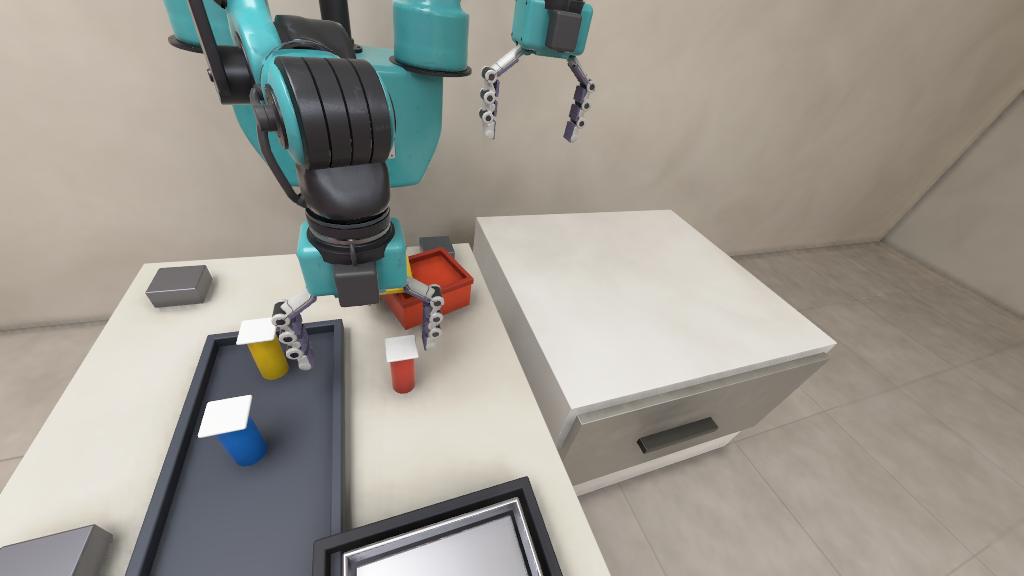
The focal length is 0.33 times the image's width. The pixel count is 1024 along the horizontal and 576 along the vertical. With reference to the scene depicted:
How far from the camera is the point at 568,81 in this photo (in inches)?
49.92

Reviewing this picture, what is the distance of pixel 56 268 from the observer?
113.1 centimetres

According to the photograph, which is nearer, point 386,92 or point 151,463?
point 386,92

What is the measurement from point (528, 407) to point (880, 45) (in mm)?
2329

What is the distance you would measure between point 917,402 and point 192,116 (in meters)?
2.87

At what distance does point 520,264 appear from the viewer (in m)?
0.97

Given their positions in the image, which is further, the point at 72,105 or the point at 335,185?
the point at 72,105

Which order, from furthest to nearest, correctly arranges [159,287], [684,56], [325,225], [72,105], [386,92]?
[684,56], [72,105], [159,287], [325,225], [386,92]

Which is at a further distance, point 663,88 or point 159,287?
point 663,88

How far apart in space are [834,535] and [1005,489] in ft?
2.74

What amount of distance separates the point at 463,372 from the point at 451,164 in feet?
3.37

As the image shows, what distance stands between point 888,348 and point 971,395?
32.4cm

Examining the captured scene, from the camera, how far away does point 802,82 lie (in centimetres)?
160.2

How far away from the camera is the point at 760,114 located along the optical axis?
164.2cm

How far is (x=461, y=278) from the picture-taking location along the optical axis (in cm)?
55.7

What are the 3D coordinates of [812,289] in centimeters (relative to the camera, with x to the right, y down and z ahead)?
(178.8, 0.9, 216.0)

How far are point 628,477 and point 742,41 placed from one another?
163.1 cm

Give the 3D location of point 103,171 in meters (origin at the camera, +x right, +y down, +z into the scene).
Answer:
(-1.140, -0.325, 1.013)

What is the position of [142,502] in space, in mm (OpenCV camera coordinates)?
(-331, 192, 325)

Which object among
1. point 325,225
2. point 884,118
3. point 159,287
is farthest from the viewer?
point 884,118

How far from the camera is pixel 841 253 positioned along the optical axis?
2.59m

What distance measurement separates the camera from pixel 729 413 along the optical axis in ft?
3.11

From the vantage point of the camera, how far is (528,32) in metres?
0.42
